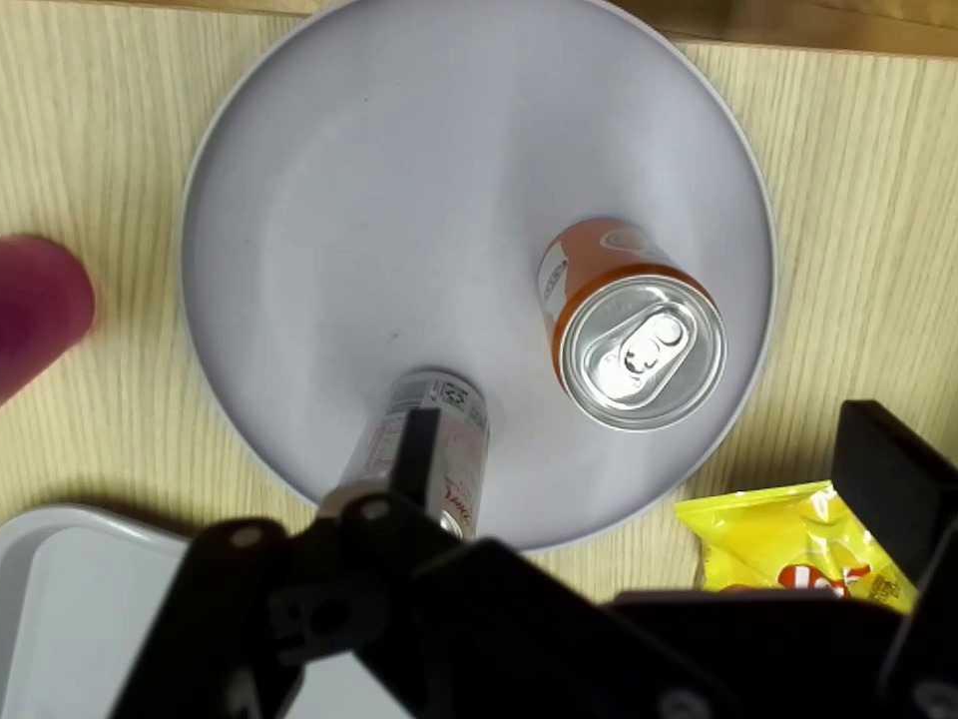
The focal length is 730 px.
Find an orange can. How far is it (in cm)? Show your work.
Position in the image: (631, 311)
Endpoints: (565, 390), (677, 267)
Size in pixels = √((677 − 565)² + (390 − 267)²) = 166 px
Physical size ≈ 5.4 cm
Distance from the camera = focal length × physical size ÷ size in pixels = 730 × 5.4 ÷ 166 = 23.7 cm
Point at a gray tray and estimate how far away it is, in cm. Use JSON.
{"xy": [77, 565], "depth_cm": 38.4}
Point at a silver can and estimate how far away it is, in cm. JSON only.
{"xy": [431, 387], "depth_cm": 32.5}
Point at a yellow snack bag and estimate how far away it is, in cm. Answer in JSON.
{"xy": [786, 537], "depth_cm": 32.6}
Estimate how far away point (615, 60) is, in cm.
29.9
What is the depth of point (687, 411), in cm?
24.2
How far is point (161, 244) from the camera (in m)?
0.337
